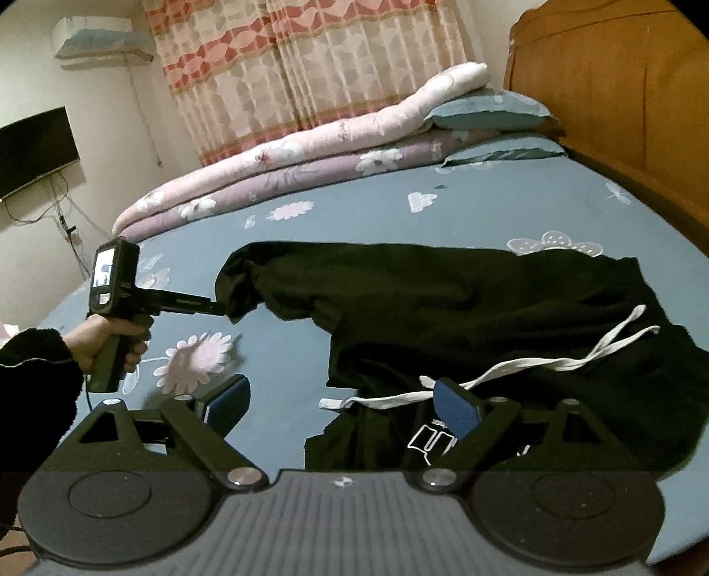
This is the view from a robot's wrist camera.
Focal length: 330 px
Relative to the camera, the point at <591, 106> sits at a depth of 60 cm.
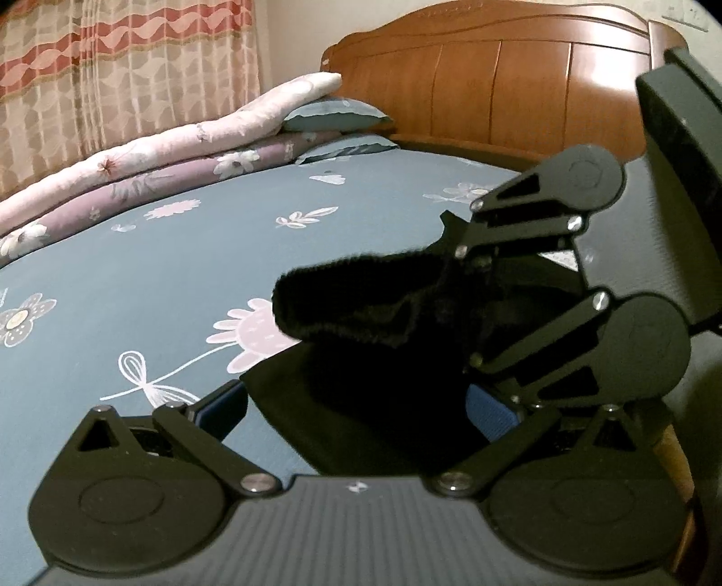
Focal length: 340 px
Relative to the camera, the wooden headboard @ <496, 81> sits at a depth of 83 cm.
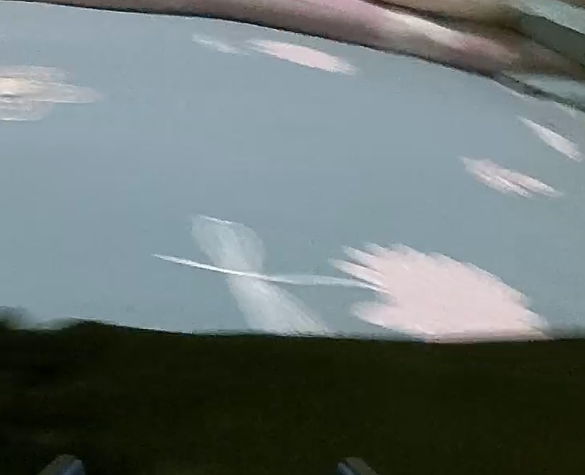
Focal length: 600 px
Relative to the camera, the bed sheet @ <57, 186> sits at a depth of 41 cm.
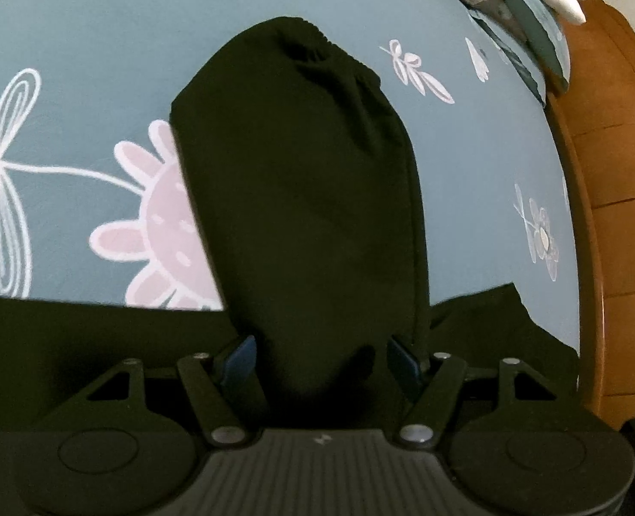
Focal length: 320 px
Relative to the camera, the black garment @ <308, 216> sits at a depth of 18 cm.
